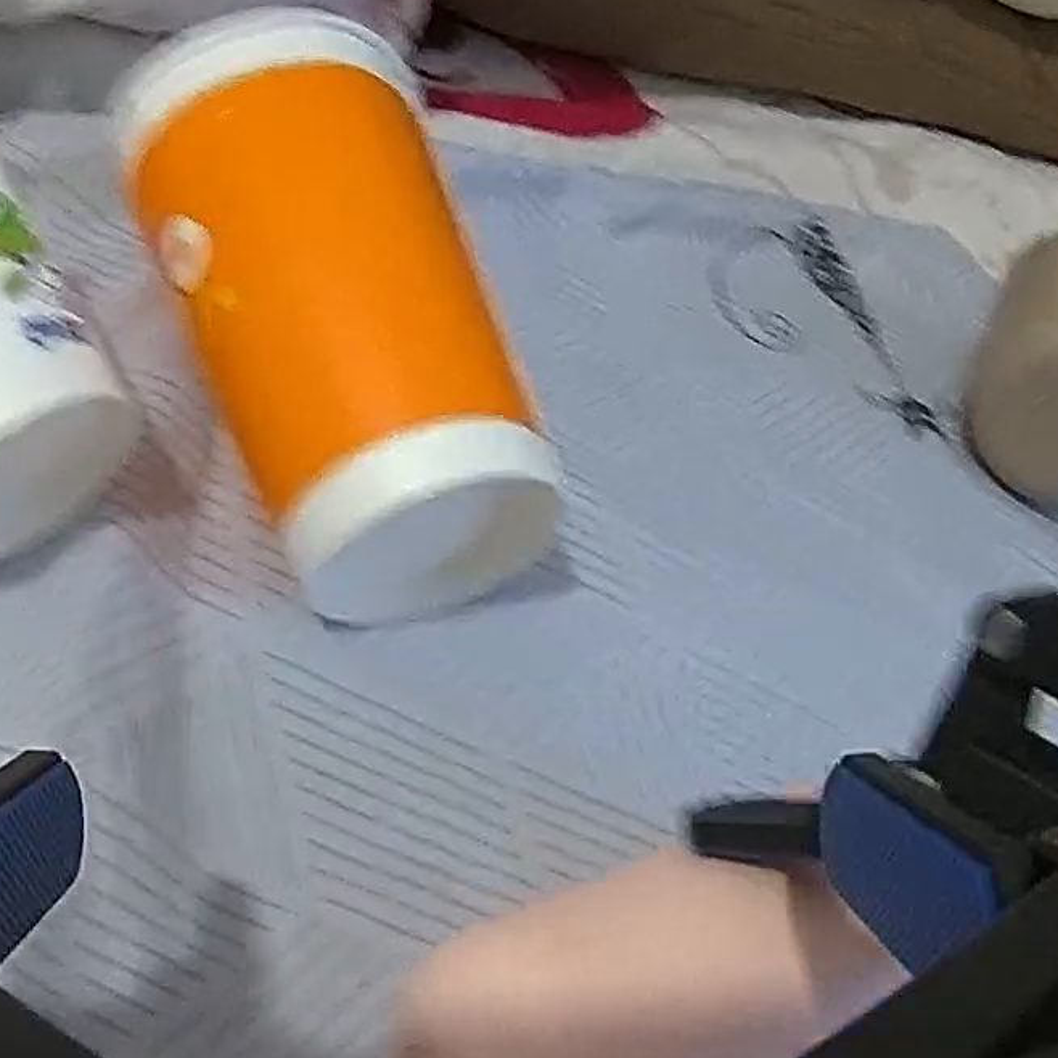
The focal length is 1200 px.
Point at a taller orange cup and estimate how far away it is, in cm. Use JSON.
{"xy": [278, 163], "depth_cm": 26.6}
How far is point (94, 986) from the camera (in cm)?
19.4
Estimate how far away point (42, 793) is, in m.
0.125
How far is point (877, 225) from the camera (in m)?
0.498
